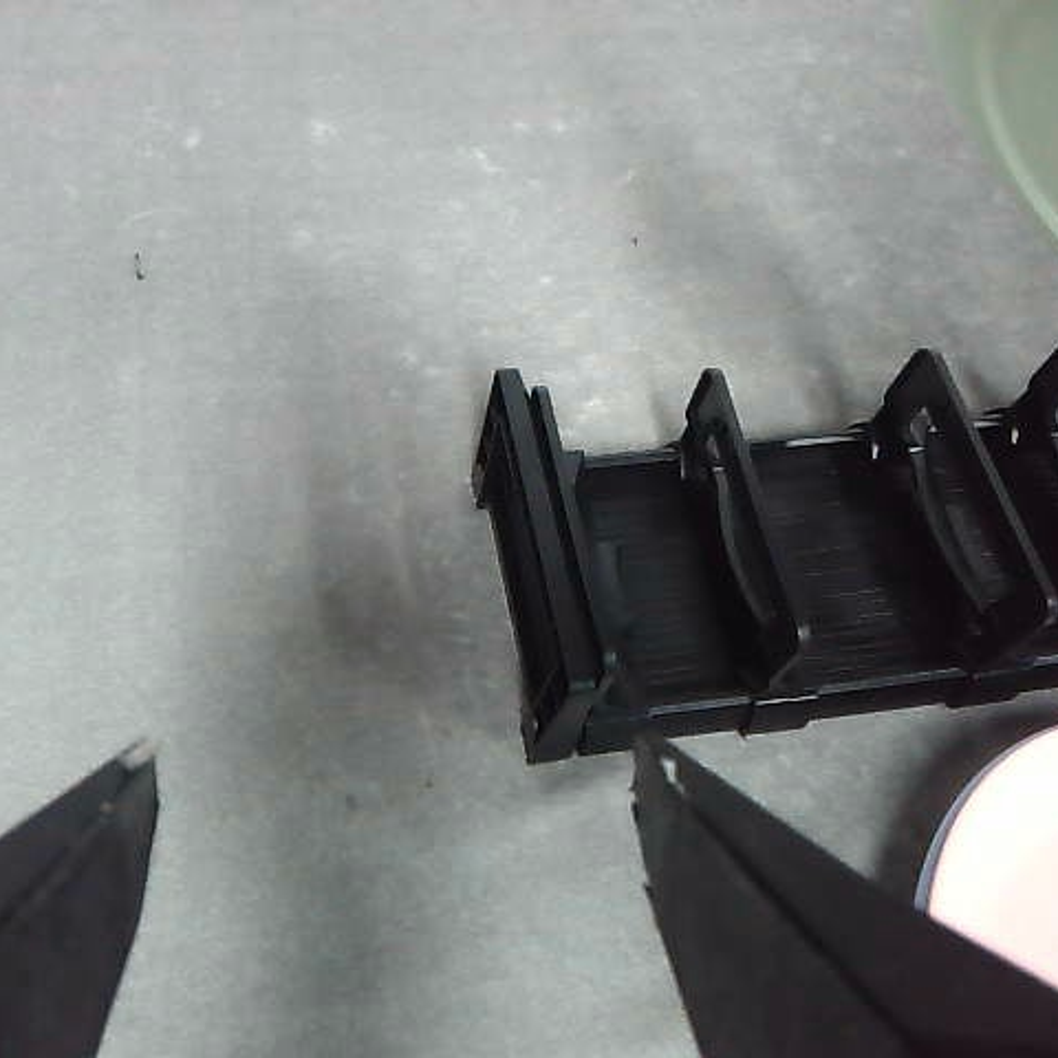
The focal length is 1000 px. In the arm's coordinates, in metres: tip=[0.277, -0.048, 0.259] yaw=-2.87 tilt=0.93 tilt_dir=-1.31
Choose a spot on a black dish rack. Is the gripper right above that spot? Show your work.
Black dish rack: pixel (717, 583)
Going straight down, the gripper lands at: (391, 1021)
Error right in the picture: about 0.129 m
Error up in the picture: about 0.152 m
Picture right, in the arm's axes = (cos(yaw), sin(yaw)) = (cos(-2.87), sin(-2.87)) = (-0.963, -0.268)
Picture up, in the arm's axes = (-sin(yaw), cos(yaw)) = (0.268, -0.963)
Move = error right * picture right + error up * picture up = 0.129 * (-0.963, -0.268) + 0.152 * (0.268, -0.963) = (-0.083, -0.181) m
Goal = tip + move = (0.277, -0.048) + (-0.083, -0.181) = (0.194, -0.229) m
Distance to move = sqrt((-0.083)^2 + (-0.181)^2) = 0.199 m
Lined up (within 0.02 m)? 0.199 >= 0.02, so no
